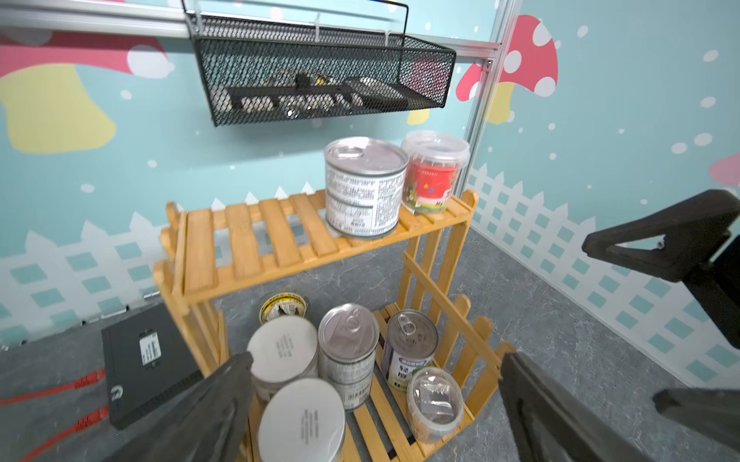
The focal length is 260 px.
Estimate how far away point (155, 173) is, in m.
0.42
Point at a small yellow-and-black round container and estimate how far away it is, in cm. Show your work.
Location: (282, 305)
Edges: (260, 310), (306, 302)
Apparent span = √((306 − 260)² + (310 − 302)²) = 47 px
Real span ≈ 8.5 cm
Depth = focal length × real span ÷ apparent span = 260 × 8.5 ÷ 47 = 47.0 cm
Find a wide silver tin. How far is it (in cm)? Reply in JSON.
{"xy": [364, 184], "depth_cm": 20.3}
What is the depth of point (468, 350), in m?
0.35
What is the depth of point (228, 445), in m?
0.09
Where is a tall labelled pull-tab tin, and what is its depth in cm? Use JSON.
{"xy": [348, 336], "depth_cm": 31.6}
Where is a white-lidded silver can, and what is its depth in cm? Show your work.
Location: (302, 420)
Edges: (261, 419), (345, 419)
Apparent span = 345 − 261 = 84 px
Real span ≈ 8.3 cm
Depth = focal length × real span ÷ apparent span = 260 × 8.3 ÷ 84 = 25.7 cm
